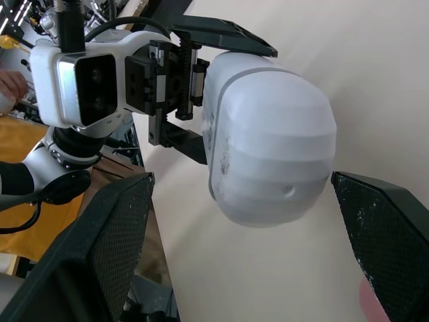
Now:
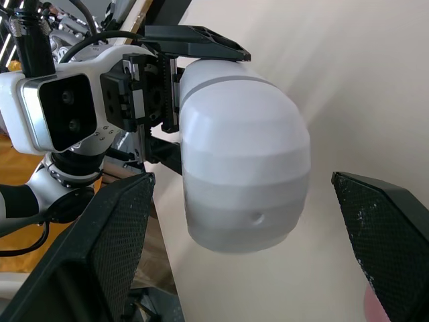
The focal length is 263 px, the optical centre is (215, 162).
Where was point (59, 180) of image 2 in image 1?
[58, 160]
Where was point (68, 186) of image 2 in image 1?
[67, 166]
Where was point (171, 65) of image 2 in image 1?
[192, 55]
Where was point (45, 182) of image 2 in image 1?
[43, 161]
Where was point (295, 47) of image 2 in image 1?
[304, 51]
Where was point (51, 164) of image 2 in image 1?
[53, 143]
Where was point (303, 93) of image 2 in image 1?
hidden
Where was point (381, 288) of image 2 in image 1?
on the gripper
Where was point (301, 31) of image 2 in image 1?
[311, 36]
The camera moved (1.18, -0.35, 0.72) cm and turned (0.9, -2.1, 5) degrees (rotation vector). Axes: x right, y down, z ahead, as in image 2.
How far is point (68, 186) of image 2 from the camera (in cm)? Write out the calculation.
In image 1: (67, 166)
Lens distortion: small
With the camera's turn undone = (67, 166) rotated by (-0.9, 2.1, -5) degrees = (80, 182)
Shift in x = 80 - 68 = 12 px
Pixels from centre = 80 - 215 = -135 px
Depth = (focal length * move right - pixels from centre * move ahead) / shift = (263 * 1.18 - (-135) * 0.72) / 12 = (310.34 - (-97.2)) / 12 = 407.54 / 12 = 34.0 cm
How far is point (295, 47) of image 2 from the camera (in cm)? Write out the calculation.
In image 1: (304, 51)
Lens distortion: small
With the camera's turn undone = (304, 51) rotated by (-0.9, 2.1, -5) degrees = (304, 47)
Shift in x = 304 - 295 = 9 px, too small to triangulate
Depth by eye: about 28.3 cm
